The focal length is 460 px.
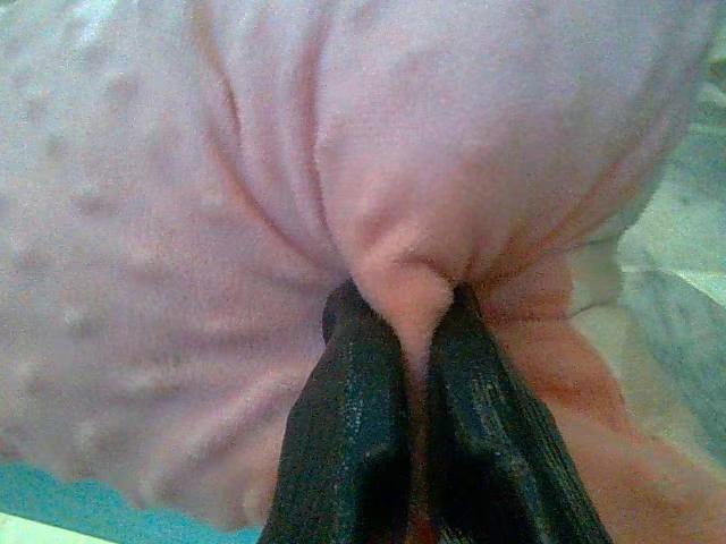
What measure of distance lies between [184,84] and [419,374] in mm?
74

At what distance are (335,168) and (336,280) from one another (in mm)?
27

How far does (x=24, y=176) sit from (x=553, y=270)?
119 millimetres

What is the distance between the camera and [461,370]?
68 mm

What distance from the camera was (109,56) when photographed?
100 millimetres

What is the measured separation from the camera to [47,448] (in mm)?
113

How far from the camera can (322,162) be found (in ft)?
0.279

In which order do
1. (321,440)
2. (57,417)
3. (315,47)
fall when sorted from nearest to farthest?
(321,440)
(315,47)
(57,417)

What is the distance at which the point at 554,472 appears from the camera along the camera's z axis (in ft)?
0.192

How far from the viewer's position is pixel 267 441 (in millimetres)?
102

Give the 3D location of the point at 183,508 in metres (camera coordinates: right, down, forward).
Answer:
(-0.042, 0.056, 0.107)

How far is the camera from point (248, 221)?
3.83 inches

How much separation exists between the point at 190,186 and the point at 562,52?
7.4 cm

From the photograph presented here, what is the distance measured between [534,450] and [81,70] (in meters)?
0.115

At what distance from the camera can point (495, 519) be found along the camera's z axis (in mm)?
61

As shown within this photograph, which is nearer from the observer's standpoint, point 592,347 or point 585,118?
point 585,118

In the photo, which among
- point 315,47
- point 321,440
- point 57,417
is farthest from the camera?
point 57,417

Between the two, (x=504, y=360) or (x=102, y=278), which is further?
(x=102, y=278)

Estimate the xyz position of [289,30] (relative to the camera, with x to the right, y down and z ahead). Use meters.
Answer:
(-0.014, -0.043, 0.085)

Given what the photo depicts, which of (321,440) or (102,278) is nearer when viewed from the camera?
(321,440)

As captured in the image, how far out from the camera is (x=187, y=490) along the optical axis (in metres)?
0.105

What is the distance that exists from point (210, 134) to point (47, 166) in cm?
3.9

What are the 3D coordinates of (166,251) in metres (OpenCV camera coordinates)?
(-0.042, -0.003, 0.097)
